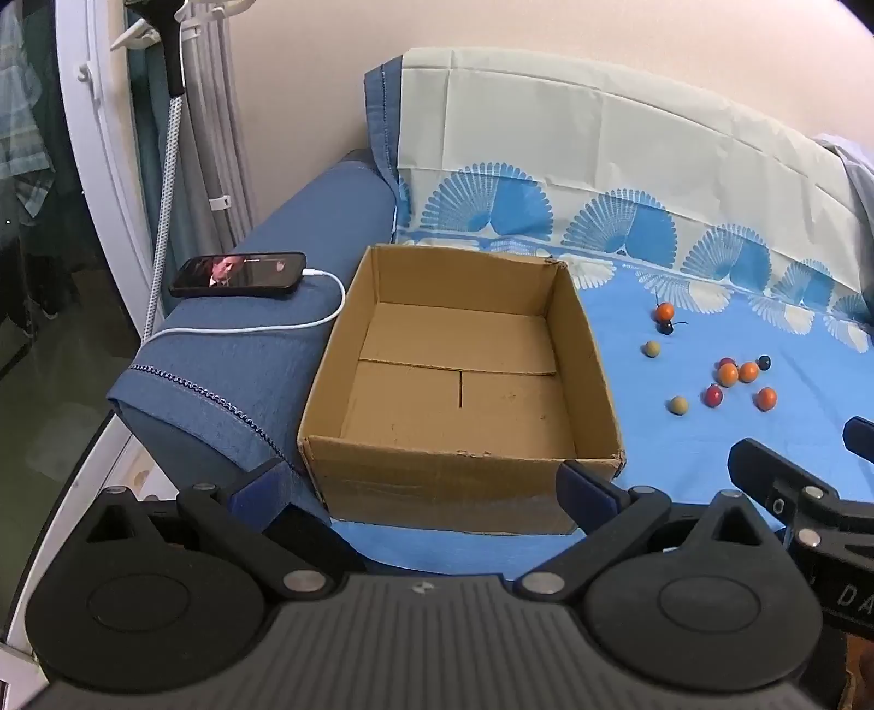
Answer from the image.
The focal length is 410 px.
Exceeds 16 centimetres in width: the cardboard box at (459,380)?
yes
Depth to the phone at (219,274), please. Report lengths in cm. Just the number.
42.0
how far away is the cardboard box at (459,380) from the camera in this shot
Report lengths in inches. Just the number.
20.5
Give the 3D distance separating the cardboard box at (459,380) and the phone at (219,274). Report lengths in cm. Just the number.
32.4
